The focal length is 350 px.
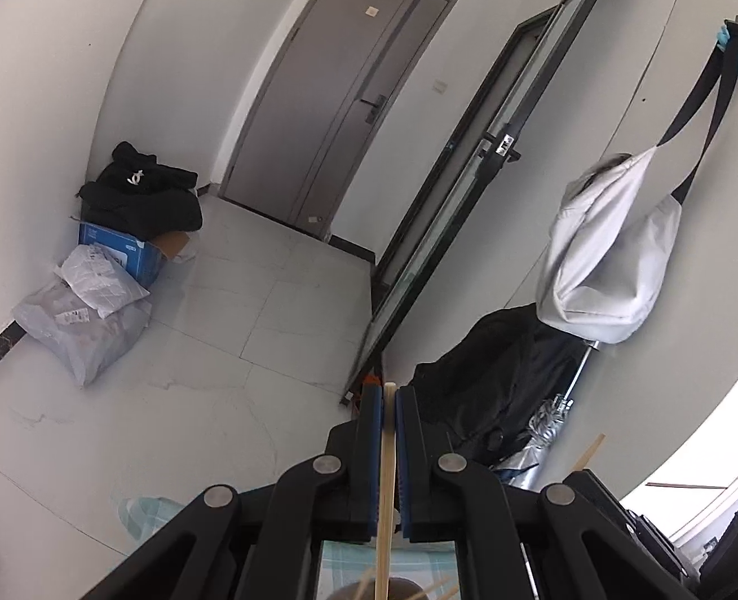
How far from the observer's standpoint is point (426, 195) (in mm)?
2034

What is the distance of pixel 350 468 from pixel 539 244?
76.7 centimetres

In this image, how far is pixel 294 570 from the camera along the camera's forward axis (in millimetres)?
45

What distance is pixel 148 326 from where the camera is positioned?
1.031 metres

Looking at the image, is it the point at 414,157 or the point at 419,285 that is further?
the point at 414,157

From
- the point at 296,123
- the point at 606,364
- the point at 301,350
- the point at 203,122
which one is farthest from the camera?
the point at 296,123

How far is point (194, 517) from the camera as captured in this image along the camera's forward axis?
0.056 meters

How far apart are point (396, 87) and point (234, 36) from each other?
1084 millimetres

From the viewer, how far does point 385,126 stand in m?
2.072

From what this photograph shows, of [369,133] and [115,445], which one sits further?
[369,133]

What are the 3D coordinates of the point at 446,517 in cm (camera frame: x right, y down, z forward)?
(1.6, 4.7, 6.3)

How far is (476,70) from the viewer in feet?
6.049

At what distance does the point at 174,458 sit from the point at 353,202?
1972mm

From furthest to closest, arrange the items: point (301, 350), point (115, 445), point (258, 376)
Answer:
point (301, 350) → point (258, 376) → point (115, 445)

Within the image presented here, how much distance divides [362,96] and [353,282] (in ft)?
4.001

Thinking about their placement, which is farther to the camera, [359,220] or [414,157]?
[359,220]

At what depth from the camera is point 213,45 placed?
45.83 inches

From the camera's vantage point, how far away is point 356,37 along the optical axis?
1.772 meters

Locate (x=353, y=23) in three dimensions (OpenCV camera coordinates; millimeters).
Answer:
(-125, -1787, 1721)

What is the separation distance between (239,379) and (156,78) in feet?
3.812

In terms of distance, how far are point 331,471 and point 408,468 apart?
0.060 feet

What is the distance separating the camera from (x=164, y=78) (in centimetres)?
97.3

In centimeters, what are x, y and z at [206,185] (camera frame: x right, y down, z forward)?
(-113.0, -79.2, 213.0)
